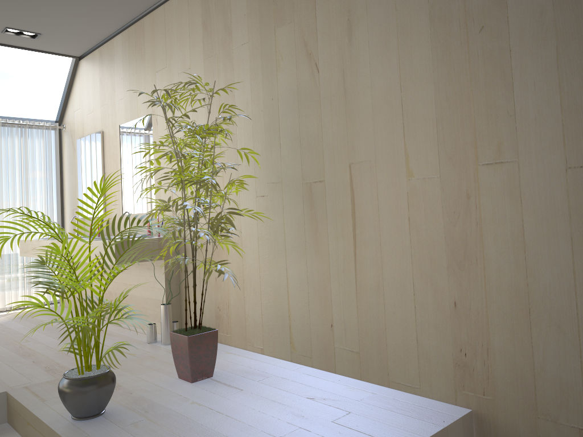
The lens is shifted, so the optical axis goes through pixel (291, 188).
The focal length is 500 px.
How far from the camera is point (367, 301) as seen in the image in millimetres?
2670

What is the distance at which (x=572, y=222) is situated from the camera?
1942 mm

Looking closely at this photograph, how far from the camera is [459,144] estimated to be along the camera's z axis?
228 centimetres

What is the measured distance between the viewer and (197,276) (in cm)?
386

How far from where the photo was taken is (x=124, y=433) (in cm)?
217

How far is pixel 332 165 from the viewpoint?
112 inches

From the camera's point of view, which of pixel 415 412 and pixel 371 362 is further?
pixel 371 362

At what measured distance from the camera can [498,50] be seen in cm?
215

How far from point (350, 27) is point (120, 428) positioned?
89.8 inches

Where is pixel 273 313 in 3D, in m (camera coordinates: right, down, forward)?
(-0.11, 0.80, 3.22)

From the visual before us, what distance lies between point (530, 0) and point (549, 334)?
4.42 ft

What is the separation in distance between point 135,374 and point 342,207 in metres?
1.59

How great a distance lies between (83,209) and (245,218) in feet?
4.22

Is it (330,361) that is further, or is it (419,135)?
(330,361)

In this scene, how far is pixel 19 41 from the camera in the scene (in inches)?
198

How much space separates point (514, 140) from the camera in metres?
2.10

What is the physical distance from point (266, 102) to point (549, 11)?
1738 millimetres

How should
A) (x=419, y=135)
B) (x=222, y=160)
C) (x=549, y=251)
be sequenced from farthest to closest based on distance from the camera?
1. (x=222, y=160)
2. (x=419, y=135)
3. (x=549, y=251)

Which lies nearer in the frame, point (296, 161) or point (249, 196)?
point (296, 161)

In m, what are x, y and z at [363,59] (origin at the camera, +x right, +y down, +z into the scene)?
(0.38, -0.69, 2.68)

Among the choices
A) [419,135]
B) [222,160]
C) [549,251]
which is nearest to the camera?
[549,251]

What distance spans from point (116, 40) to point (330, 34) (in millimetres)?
2851

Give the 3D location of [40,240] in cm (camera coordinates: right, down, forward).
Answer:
(-247, 51, 495)
